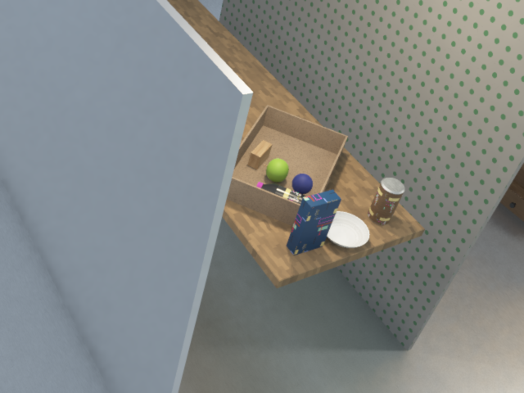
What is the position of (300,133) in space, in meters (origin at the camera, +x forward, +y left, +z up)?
(2.083, -0.118, 0.190)

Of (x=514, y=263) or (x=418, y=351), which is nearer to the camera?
(x=418, y=351)

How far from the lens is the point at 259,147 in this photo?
1.940 metres

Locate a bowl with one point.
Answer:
(348, 231)

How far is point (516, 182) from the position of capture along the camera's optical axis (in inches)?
130.13

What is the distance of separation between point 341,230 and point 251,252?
10.37 inches

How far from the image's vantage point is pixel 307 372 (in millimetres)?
2364

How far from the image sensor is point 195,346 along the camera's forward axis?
7.680 feet

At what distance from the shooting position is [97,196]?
1834 mm

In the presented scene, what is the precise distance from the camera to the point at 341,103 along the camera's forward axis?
2.523 meters

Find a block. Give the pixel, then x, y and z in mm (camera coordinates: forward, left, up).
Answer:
(259, 155), at (1915, 6, 115)

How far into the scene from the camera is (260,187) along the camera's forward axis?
1.829m

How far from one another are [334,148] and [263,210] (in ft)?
1.273

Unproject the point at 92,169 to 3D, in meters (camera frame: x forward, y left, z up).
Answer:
(1.820, 0.450, 0.070)

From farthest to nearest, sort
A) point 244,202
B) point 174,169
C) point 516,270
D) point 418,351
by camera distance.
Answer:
point 516,270, point 418,351, point 244,202, point 174,169

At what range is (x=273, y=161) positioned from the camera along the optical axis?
6.191ft

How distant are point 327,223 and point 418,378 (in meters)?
1.021

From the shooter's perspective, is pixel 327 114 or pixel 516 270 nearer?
pixel 327 114

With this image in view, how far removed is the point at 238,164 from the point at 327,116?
0.766m
